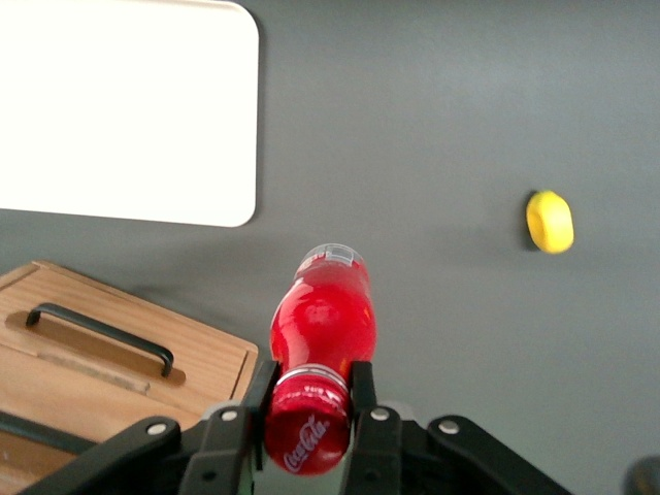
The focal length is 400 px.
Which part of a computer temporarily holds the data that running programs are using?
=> RAM
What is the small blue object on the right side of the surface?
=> It's yellow, not blue.
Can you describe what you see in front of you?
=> My gripper is around a Coca-Cola bottle above a grey surface, with a wooden item with dark handles, a white rounded rectangular object and a small rounded object nearby.
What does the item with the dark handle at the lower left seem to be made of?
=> It seems to be made of light-coloured wood.
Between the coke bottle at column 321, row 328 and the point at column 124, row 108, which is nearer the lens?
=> coke bottle
